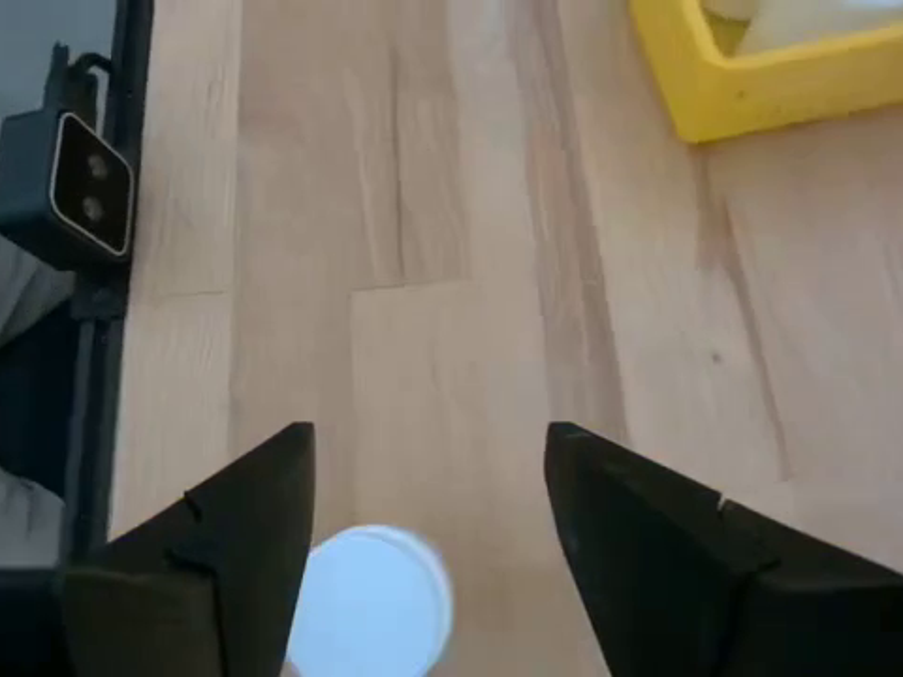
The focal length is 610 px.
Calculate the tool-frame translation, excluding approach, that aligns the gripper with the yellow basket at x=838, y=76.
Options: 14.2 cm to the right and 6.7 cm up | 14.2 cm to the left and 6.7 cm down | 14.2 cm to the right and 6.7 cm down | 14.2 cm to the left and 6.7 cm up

14.2 cm to the right and 6.7 cm up

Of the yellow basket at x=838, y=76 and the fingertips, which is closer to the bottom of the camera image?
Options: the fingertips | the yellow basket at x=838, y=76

the fingertips

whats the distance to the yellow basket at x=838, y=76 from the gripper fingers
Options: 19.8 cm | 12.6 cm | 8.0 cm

19.8 cm

